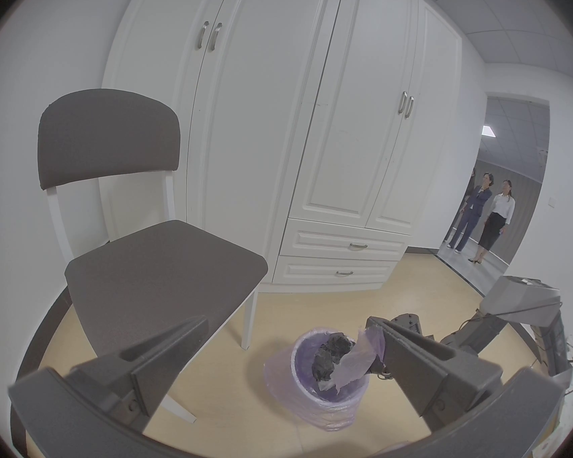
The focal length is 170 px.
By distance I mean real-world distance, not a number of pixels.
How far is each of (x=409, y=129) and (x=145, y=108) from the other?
976 millimetres

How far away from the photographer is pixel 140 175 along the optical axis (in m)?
0.50

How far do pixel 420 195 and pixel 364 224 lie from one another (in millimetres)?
394

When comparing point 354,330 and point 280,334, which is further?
point 354,330

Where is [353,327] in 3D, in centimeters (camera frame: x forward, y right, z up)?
(78.3, 34.4, -50.2)

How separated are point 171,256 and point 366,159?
2.481 ft

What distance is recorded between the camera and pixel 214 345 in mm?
565

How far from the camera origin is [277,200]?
0.67 m

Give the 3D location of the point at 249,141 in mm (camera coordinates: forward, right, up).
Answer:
(551, -126, 297)

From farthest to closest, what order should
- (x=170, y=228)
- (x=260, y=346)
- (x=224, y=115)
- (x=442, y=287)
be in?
(x=442, y=287)
(x=260, y=346)
(x=224, y=115)
(x=170, y=228)

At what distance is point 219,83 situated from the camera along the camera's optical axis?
1.442ft

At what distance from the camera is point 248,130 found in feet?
1.75

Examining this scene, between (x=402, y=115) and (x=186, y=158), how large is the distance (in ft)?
2.90

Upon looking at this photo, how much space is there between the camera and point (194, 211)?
0.62 meters

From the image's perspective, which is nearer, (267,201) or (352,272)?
(267,201)

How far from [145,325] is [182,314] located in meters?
0.06

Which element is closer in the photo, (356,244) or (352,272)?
(356,244)

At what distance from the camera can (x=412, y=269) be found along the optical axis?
4.937ft

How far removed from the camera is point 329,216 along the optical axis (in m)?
0.75

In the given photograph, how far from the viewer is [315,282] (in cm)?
92.2

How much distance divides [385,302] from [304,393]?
36.55 inches

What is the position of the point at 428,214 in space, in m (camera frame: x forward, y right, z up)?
(1.657, 1.624, 0.174)

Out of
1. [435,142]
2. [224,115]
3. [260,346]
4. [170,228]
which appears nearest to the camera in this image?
[170,228]
